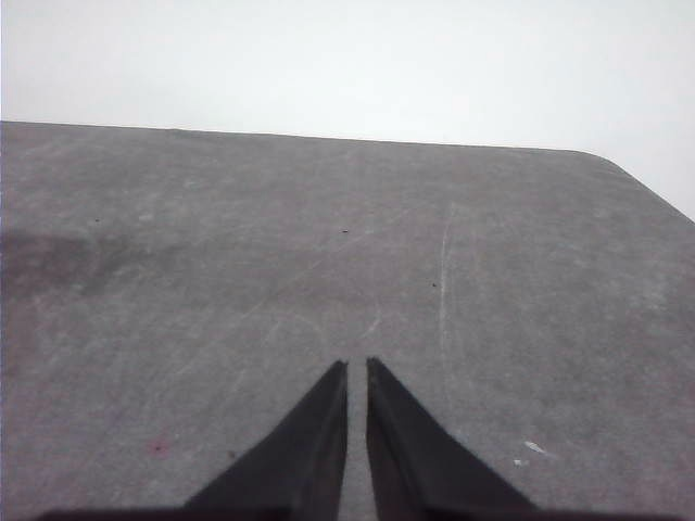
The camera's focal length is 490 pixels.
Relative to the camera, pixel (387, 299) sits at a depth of 37 cm.
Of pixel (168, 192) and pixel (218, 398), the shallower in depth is pixel (218, 398).
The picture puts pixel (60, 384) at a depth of 28 cm.
